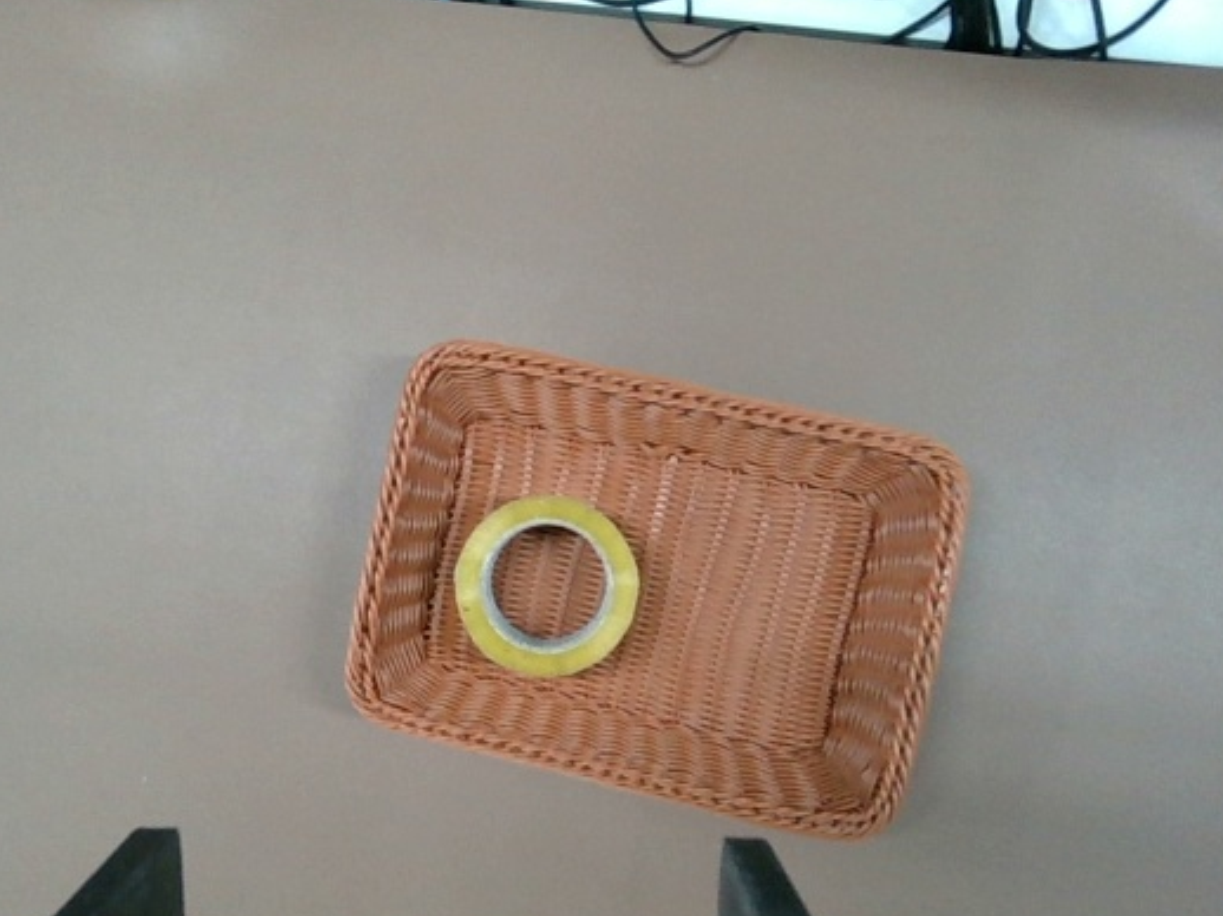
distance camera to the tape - 59.1 centimeters
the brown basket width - 34.3 centimeters
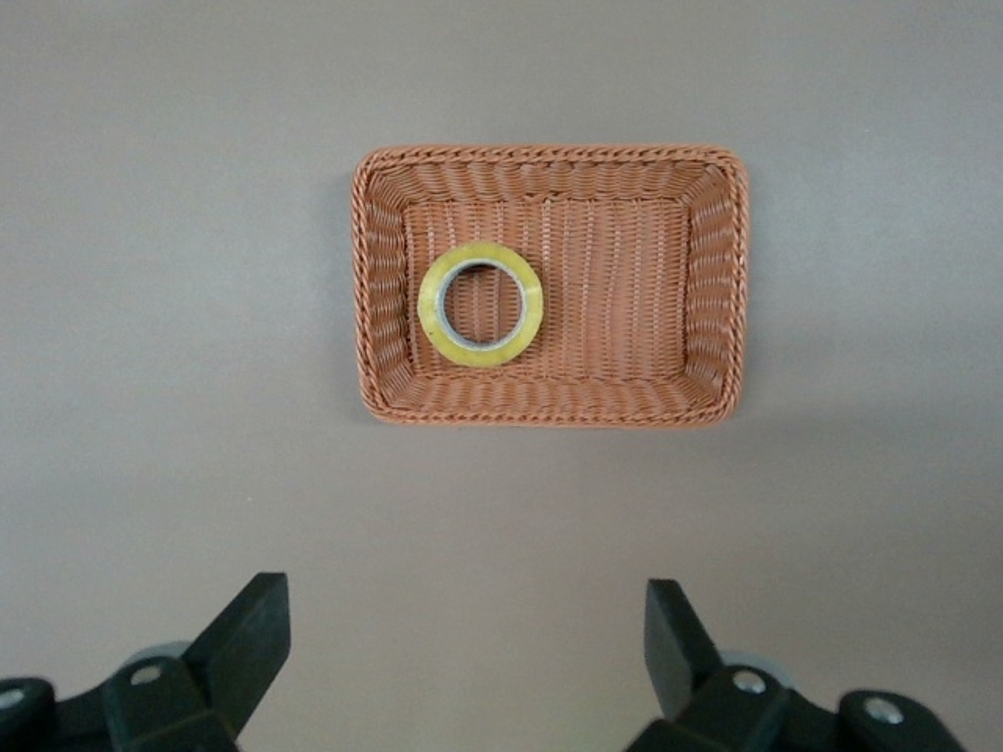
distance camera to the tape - 57.6 centimeters
